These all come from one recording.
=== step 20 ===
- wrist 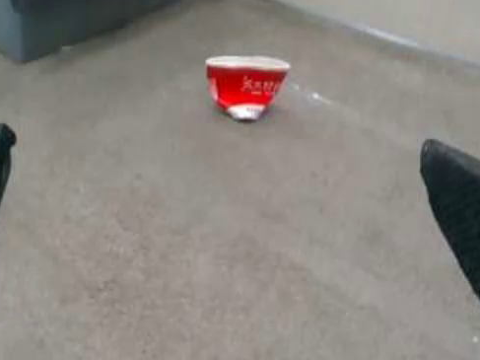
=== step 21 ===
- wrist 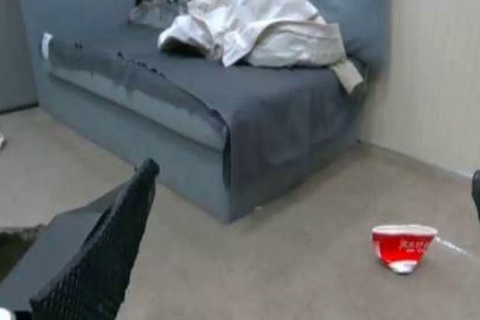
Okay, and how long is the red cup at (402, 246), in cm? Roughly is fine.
13
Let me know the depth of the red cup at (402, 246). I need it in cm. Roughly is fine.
91
